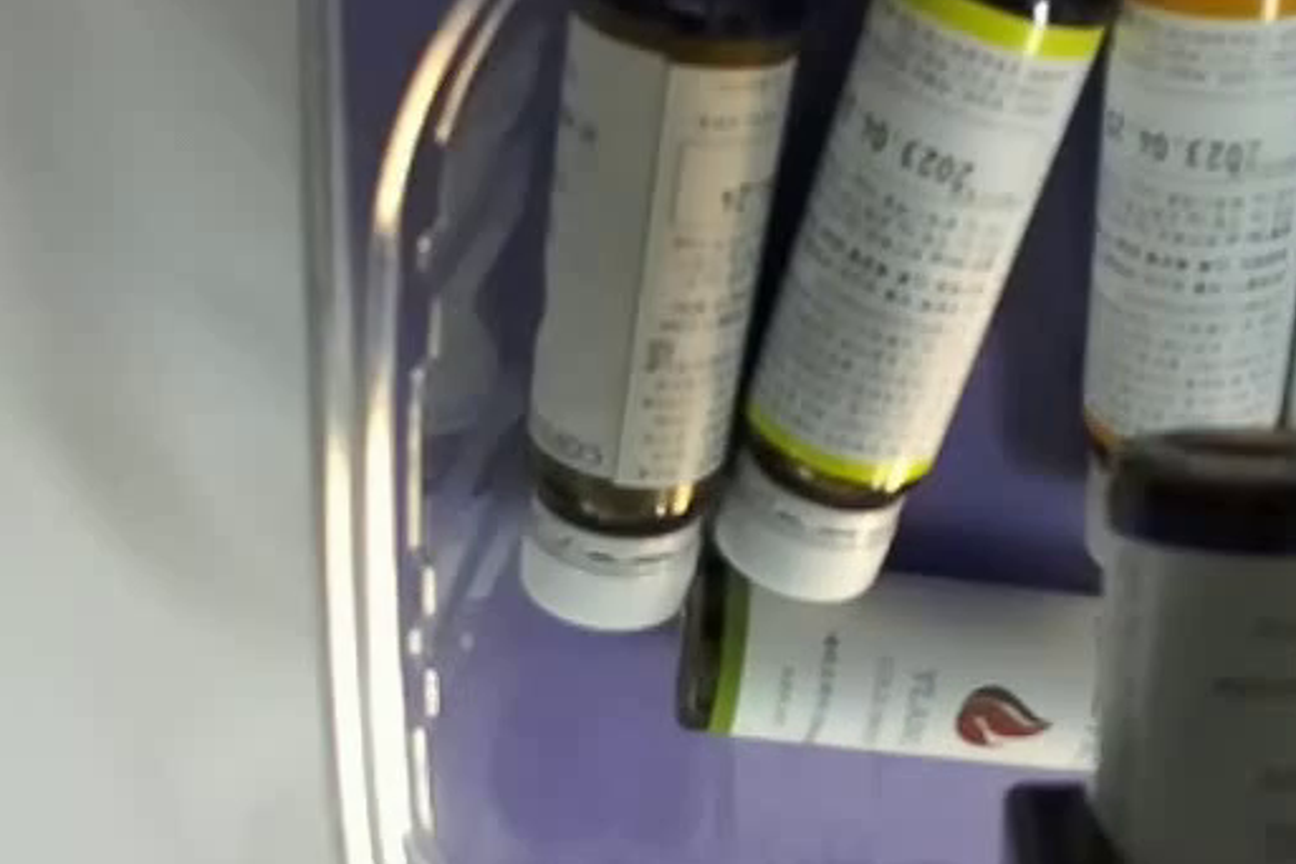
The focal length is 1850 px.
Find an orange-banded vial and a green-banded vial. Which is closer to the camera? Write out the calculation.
Orange-banded vial: pixel (1218, 195), depth ≈ 20.1 cm
Green-banded vial: pixel (910, 670), depth ≈ 24.4 cm
Depths: 20.1 < 24.4
Closer: orange-banded vial
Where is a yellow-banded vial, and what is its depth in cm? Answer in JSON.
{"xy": [918, 216], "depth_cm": 19.7}
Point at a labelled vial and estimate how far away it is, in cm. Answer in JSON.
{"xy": [1249, 751], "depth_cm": 14.9}
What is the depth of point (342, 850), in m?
0.277
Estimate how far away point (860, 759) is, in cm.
27.2
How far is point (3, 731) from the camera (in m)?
0.260
